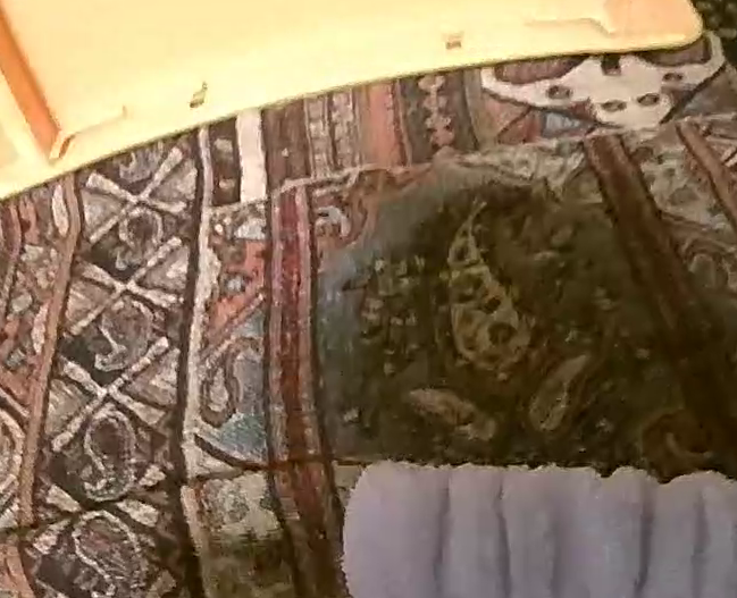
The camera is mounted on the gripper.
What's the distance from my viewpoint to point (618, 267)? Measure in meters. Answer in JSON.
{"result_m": 0.189}
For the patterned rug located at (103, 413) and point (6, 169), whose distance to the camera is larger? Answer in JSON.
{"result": "point (6, 169)"}
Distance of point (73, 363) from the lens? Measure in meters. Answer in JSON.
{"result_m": 0.203}
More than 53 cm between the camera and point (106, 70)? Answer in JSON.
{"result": false}
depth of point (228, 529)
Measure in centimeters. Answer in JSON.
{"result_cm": 16.0}
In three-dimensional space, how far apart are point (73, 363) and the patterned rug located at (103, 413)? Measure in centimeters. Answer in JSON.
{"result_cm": 2.5}
